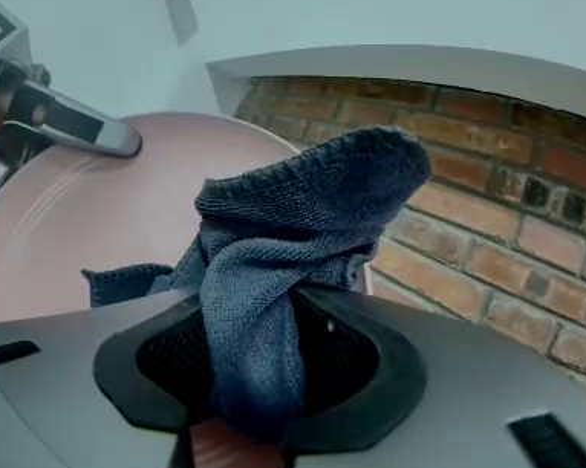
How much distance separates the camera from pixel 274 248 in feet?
0.302

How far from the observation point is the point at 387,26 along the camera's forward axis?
8.94 inches

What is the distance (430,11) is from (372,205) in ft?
1.023

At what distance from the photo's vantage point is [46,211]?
0.422 ft

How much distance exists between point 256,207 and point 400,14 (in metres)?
0.340

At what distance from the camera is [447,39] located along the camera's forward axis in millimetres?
192

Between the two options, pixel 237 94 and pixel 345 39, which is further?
pixel 237 94

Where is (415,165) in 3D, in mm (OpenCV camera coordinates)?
(48, -24, 84)

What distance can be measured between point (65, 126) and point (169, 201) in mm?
101

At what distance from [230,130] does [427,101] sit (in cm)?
37.1

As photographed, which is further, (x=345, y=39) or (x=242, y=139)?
(x=345, y=39)

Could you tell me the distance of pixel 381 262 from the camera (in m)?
0.389

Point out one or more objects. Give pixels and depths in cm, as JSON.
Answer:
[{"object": "soft dark-blue cloth", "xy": [289, 217], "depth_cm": 9.1}]

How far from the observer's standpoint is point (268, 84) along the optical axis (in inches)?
22.10

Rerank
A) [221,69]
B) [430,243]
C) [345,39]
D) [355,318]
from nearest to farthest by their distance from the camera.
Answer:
[355,318]
[345,39]
[430,243]
[221,69]

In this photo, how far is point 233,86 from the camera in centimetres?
58.6

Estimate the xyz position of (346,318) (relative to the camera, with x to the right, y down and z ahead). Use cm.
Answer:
(1.8, 2.9, 8.1)

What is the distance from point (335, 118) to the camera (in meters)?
0.445
